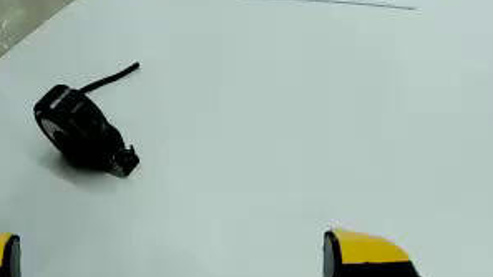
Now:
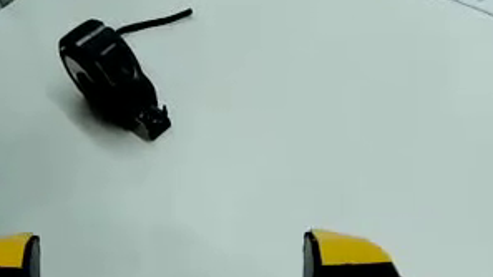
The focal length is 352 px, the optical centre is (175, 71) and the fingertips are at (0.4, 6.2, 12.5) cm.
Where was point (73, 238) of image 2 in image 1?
[74, 271]
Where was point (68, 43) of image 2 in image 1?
[43, 108]
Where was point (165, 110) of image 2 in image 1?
[132, 149]
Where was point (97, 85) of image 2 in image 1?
[73, 139]
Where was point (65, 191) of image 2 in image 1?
[62, 233]
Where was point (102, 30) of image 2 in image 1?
[68, 92]
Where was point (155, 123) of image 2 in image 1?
[126, 161]
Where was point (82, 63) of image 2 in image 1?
[58, 123]
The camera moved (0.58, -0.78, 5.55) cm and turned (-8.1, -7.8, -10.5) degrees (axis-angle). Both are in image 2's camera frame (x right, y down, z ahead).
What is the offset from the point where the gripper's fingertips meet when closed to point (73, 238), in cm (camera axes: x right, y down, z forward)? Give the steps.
Same point in image 1: (74, 271)
Lens distortion: too large to triangulate
Estimated depth ≈ 23.8 cm
Right of the camera ≈ -7.7 cm
Down from the camera ≈ 12.7 cm
Offset = (right, down, depth) - fingertips = (-7.7, 12.7, 23.8) - (0.4, 6.2, 12.5) = (-8.1, 6.5, 11.3) cm
Would closing now pinch that exact spot? no
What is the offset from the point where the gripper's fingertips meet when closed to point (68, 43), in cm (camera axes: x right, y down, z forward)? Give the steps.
Same point in image 1: (43, 108)
Lens distortion: too large to triangulate
Estimated depth ≈ 29.5 cm
Right of the camera ≈ -9.2 cm
Down from the camera ≈ -2.4 cm
Offset = (right, down, depth) - fingertips = (-9.2, -2.4, 29.5) - (0.4, 6.2, 12.5) = (-9.6, -8.6, 17.0) cm
Would closing now pinch that exact spot? no
